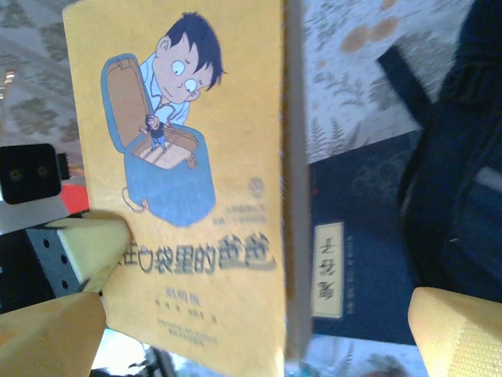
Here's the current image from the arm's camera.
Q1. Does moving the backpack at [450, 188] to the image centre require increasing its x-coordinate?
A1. No.

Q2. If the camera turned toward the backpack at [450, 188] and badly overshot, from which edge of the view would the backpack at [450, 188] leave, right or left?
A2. Left.

